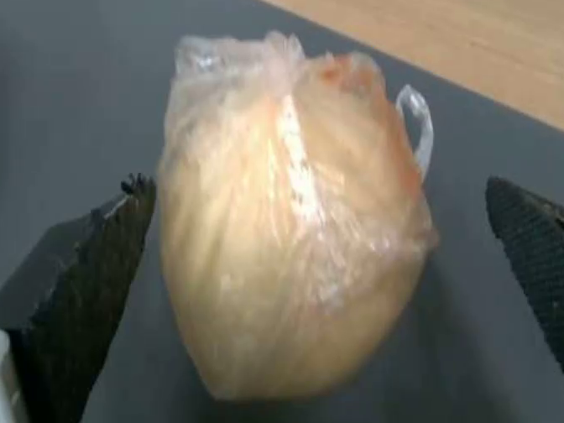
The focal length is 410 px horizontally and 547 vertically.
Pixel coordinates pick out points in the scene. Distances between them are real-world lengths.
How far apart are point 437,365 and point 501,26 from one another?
18.4 centimetres

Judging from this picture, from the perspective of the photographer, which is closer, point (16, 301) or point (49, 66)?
point (16, 301)

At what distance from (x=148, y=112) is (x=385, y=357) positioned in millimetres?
135

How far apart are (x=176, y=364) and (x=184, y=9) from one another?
0.572 feet

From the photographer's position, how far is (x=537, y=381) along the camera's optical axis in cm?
12.3

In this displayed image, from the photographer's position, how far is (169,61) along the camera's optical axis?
215 millimetres

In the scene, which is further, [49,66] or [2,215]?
[49,66]

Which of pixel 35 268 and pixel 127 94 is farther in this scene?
pixel 127 94

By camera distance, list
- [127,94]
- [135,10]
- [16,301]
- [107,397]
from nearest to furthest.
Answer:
[16,301] → [107,397] → [127,94] → [135,10]

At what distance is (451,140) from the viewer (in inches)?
7.14

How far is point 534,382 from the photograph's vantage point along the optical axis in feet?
0.405

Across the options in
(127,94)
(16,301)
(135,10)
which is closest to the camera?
(16,301)

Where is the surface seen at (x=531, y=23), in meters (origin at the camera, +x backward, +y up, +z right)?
(-0.241, 0.087, 0.153)

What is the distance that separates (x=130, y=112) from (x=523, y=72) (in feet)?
0.667

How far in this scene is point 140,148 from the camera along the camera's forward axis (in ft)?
0.585

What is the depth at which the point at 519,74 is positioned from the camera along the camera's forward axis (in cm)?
21.2

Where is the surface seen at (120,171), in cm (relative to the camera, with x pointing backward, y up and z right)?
(-17.0, 1.3, -6.7)

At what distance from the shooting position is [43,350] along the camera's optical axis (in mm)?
77

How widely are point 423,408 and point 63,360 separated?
9.6cm

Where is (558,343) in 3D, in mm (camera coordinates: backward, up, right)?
(-92, -23, 63)

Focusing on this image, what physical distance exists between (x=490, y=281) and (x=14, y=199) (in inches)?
7.23

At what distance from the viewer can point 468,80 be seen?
8.22 inches

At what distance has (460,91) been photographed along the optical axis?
0.200 m
